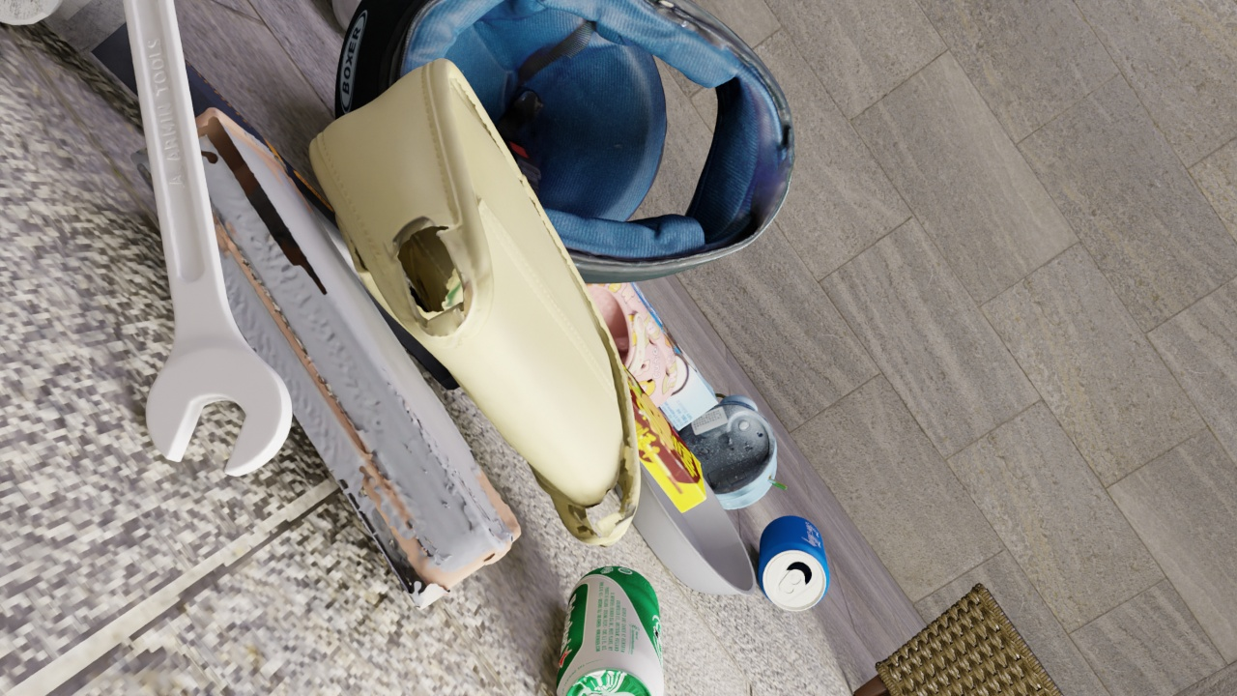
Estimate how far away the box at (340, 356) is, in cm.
37.0
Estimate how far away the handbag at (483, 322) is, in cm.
47.1
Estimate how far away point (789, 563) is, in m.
1.01
